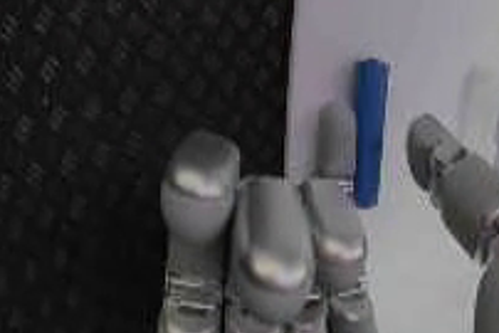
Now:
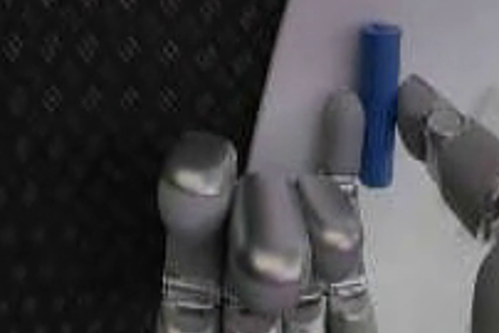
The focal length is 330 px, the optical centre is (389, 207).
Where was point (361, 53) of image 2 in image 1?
[361, 84]
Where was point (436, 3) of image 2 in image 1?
[412, 19]
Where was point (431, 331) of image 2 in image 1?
[468, 308]
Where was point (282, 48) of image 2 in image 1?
[295, 103]
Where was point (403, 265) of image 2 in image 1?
[432, 254]
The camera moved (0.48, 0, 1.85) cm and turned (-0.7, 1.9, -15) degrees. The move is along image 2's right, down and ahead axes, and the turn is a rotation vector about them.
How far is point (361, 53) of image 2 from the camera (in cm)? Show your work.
In image 1: (361, 84)
Lens distortion: too large to triangulate
Depth ~ 11.1 cm
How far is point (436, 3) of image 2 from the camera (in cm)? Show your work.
In image 1: (412, 19)
Lens distortion: too large to triangulate
Depth ~ 12.3 cm
